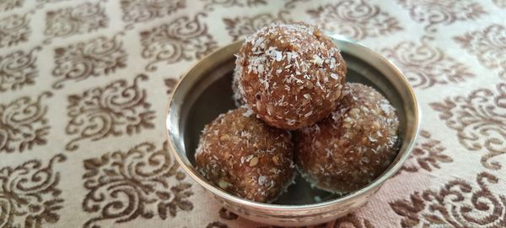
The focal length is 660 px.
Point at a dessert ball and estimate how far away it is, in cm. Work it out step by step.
Pixel: (290, 74)
Opposite edges: (236, 55), (341, 94)
Size in the image = sqrt((341 - 236)**2 + (94 - 55)**2) = 112 px
Actual size ~ 4.3 cm
Distance = focal length * actual size / size in the image = 660 * 4.3 / 112 = 25.3 cm
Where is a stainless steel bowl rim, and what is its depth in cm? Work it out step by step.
Pixel: (317, 204)
Opposite edges: (185, 171), (418, 121)
Size in the image = sqrt((418 - 185)**2 + (171 - 121)**2) = 238 px
Actual size ~ 8.9 cm
Distance = focal length * actual size / size in the image = 660 * 8.9 / 238 = 24.7 cm
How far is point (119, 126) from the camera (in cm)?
34.2
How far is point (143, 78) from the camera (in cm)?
37.4
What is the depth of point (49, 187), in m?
0.312
